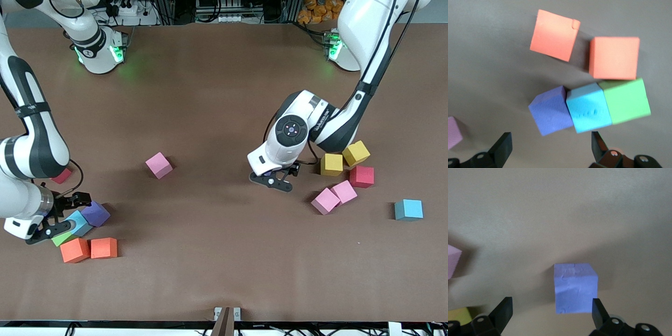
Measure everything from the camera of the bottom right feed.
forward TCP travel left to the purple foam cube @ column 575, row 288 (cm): 2.8
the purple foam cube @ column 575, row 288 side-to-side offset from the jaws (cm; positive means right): 3.1
